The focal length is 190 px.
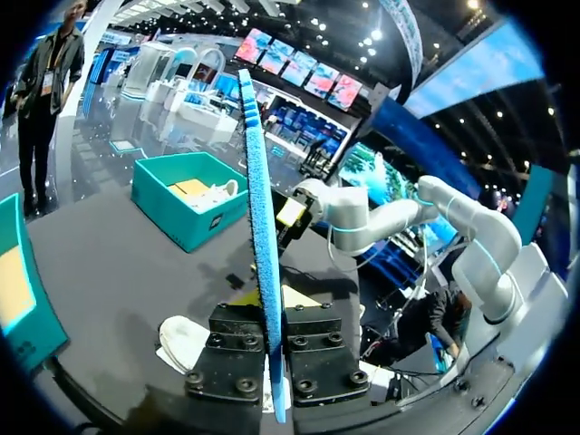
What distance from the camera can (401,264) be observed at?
7.313 feet

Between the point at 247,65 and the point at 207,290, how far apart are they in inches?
295.39

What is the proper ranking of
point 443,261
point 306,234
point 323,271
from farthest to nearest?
1. point 443,261
2. point 306,234
3. point 323,271

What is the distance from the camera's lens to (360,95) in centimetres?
518.0

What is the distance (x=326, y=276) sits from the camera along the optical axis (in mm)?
731

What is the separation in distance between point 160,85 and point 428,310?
6.994 metres

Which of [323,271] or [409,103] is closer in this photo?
[323,271]

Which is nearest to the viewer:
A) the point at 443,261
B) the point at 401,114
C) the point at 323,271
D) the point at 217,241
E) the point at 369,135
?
the point at 217,241

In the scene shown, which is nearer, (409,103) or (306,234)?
(306,234)

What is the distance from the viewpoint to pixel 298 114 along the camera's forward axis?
5849mm

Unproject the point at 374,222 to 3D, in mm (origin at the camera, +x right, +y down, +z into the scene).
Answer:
(244, 15, 476)

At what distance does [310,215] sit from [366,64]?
6928 mm

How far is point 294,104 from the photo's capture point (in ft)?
18.852

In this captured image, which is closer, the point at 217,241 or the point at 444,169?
the point at 217,241

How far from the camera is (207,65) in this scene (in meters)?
4.294

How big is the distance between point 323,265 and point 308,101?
643.3cm

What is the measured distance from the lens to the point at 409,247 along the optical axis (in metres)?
2.201

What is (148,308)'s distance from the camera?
0.947 ft

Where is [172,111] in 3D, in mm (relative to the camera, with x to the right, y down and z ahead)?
(-3148, -2972, 4166)

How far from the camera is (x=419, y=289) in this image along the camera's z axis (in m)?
1.360

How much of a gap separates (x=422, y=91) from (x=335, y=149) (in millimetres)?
3563

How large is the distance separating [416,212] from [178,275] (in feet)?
2.336

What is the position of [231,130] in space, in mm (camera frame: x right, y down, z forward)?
(-1569, -2604, 5198)
